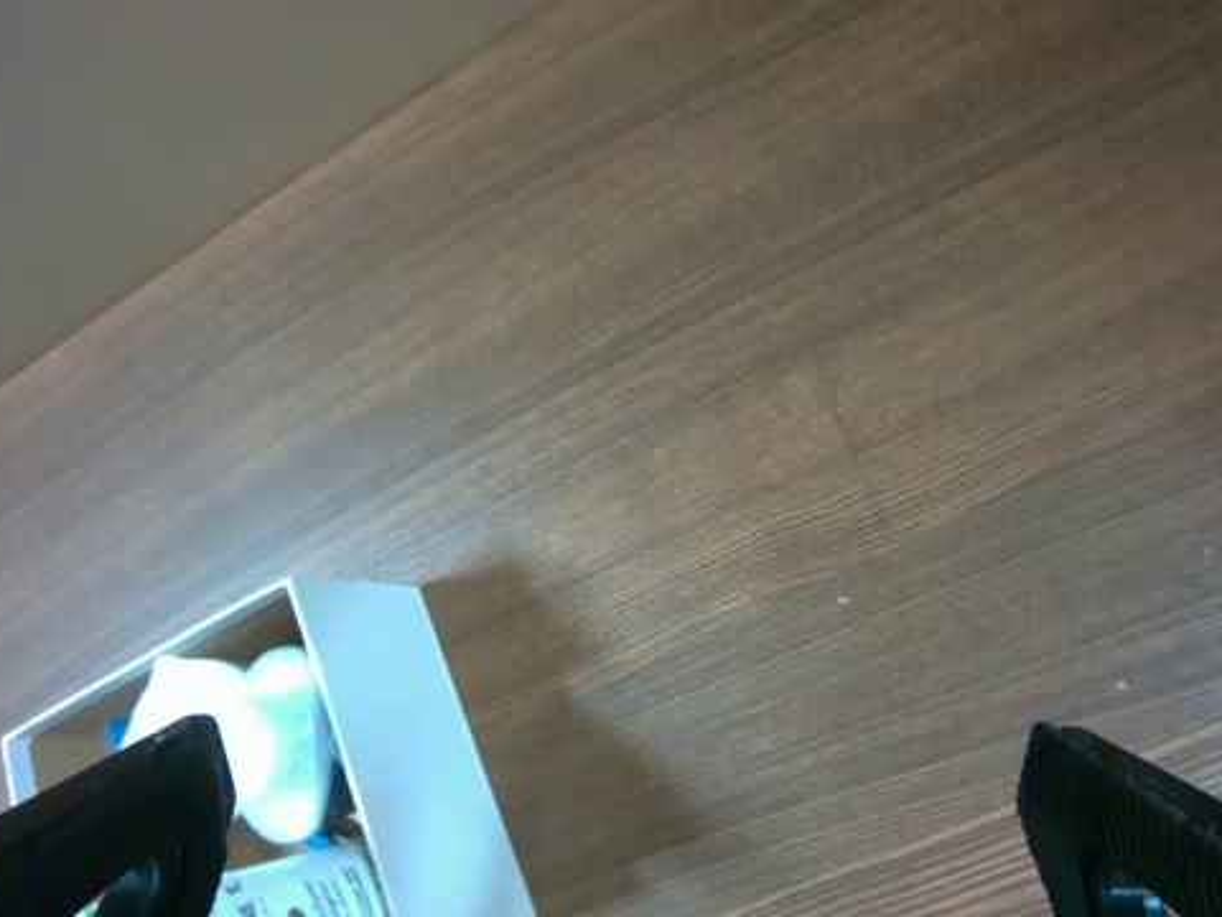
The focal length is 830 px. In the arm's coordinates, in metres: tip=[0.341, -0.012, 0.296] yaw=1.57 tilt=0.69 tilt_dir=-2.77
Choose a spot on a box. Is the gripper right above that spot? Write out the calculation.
Box: pixel (362, 627)
Going straight down, the gripper lands at: (839, 666)
Gap right in the image ~ -0.216 m
Gap up in the image ~ 0.016 m
Image right, in the arm's axes = (cos(yaw), sin(yaw)) = (cos(1.57), sin(1.57)) = (0.001, 1.000)
Image up, in the arm's axes = (-sin(yaw), cos(yaw)) = (-1.000, 0.001)
Move = gap right * image right + gap up * image up = -0.216 * (0.001, 1.000) + 0.016 * (-1.000, 0.001) = (-0.016, -0.216) m
Target = tip + move = (0.341, -0.012) + (-0.016, -0.216) = (0.325, -0.228) m
Length of the move = sqrt((-0.016)**2 + (-0.216)**2) = 0.217 m
Lined up (within 0.02 m)? 0.217 >= 0.02, so no
